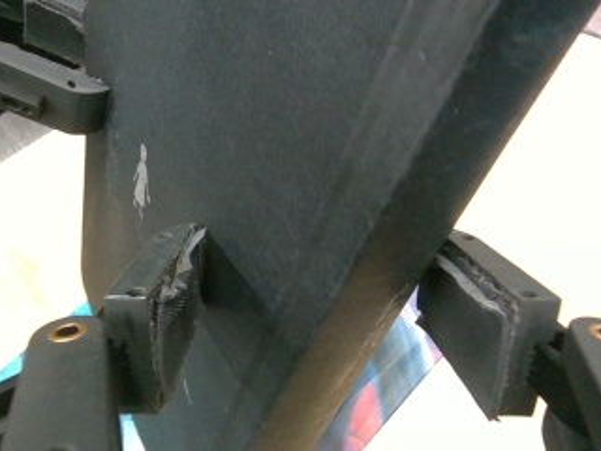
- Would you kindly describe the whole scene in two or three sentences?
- A dark grey or black object with flat, scuffed sides fills most of the view, with a small pale mark on one face. Black gripper parts with frayed pads appear on both sides of it. Behind it are a bright, pale surface and a patch of something colourful with blue and red areas.
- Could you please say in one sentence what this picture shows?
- A large dark object with flat faces and a long edge is seen up close between the black, worn-looking fingers of a gripper.
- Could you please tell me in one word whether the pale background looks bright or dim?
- Bright
- Please compare point (466, 305) and point (442, 412) and say which is nearer to the camera. Reply in plain English.
- Point (466, 305) is nearer.
